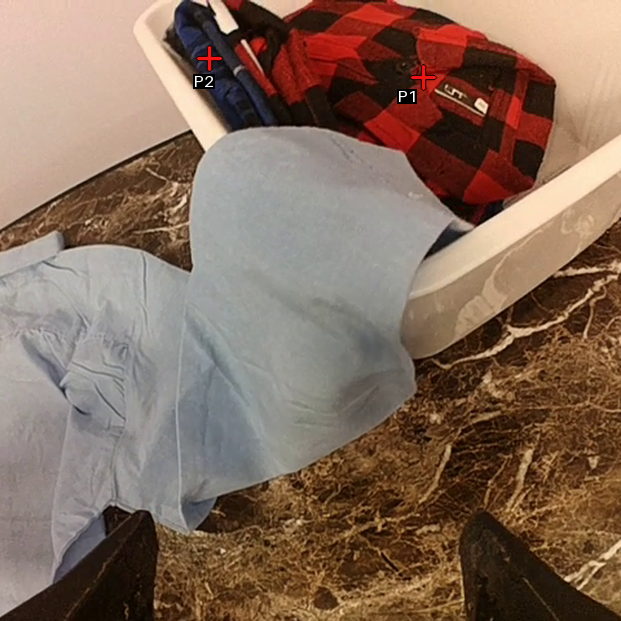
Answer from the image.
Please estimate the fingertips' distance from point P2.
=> 10 inches
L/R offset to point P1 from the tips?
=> 3 inches to the right
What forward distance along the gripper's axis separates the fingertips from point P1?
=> 10 inches
